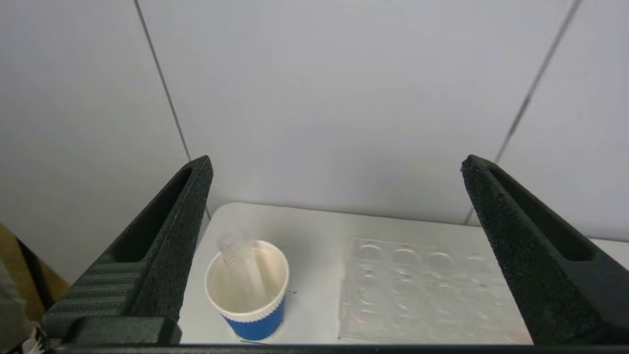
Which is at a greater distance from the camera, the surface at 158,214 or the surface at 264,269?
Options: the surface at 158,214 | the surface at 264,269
the surface at 264,269
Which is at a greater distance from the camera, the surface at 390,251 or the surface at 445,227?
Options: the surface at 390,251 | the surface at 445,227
the surface at 445,227
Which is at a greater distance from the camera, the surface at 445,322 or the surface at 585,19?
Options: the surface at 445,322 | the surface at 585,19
the surface at 445,322
